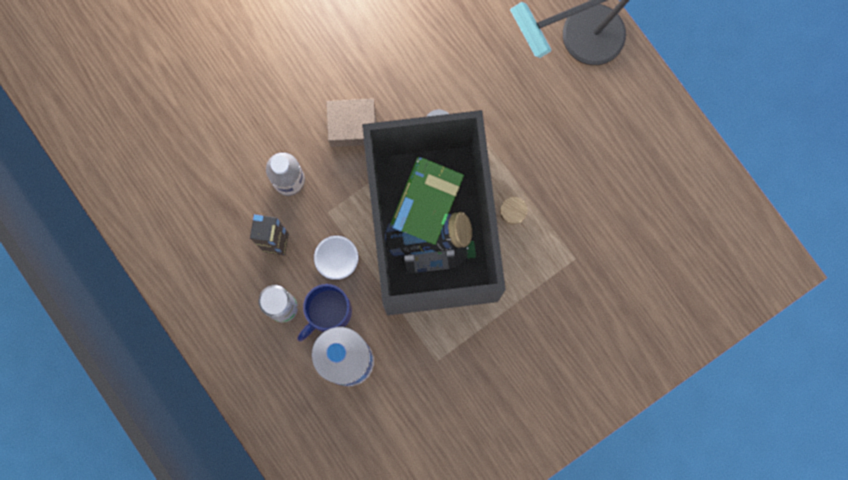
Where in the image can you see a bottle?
(342, 357)

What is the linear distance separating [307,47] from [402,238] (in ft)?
1.424

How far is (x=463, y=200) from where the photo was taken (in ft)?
7.222

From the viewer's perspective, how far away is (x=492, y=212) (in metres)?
1.978

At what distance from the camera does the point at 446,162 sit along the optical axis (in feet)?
7.255

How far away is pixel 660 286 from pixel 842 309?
3.700 ft

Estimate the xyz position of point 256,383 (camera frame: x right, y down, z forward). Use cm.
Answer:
(-29.7, 25.5, 215.8)

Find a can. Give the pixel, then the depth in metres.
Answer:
(278, 304), 2.044 metres

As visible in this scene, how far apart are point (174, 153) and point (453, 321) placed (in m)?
0.593

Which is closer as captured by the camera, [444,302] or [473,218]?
[444,302]

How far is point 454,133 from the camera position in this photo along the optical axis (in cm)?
209.8

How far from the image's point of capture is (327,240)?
7.140 feet

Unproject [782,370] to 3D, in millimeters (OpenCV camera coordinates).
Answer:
(908, 331, 3081)

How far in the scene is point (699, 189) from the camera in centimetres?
220.6

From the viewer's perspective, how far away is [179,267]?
7.179ft

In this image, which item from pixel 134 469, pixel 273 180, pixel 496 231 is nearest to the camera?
pixel 496 231

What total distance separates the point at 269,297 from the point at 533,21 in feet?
2.077

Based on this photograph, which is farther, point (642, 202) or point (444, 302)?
point (642, 202)

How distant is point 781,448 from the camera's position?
305.3 centimetres
